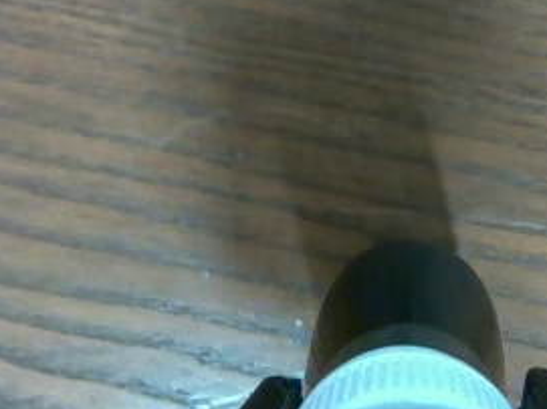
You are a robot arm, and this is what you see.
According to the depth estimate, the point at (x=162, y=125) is 179 mm from the camera.
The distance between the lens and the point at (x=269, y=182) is 177 mm.
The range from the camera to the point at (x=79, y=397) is 180 mm.
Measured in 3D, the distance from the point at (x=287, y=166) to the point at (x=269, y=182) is 6 mm.
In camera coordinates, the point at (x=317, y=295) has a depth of 176 mm.
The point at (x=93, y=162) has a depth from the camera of 180 mm.
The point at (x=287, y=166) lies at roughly 177 mm from the camera.
